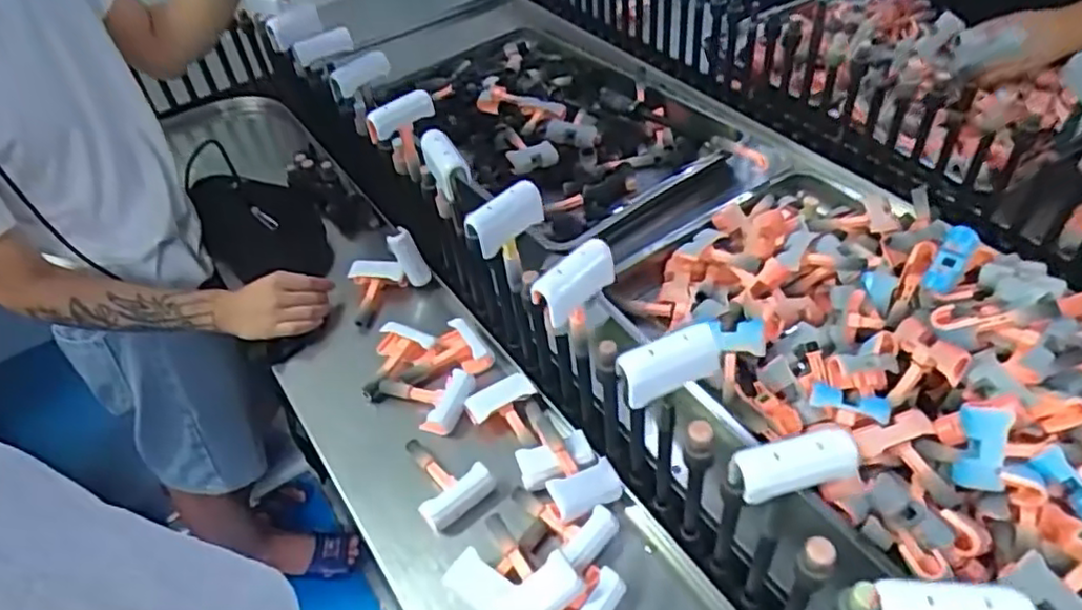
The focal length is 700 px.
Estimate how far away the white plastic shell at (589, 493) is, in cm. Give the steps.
Opposite edges: (553, 503), (617, 474)
Physical size ≈ 6.8 cm
Apparent size = √((617 - 553)² + (503 - 474)²) = 70 px
Distance from the camera = focal length · physical size / apparent size = 700 · 6.8 / 70 = 68.0 cm
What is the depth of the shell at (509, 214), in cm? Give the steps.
Opposite edges: (468, 237), (537, 188)
Physical size ≈ 7.9 cm
Apparent size = √((537 - 468)² + (237 - 188)²) = 85 px
Distance from the camera = focal length · physical size / apparent size = 700 · 7.9 / 85 = 65.1 cm
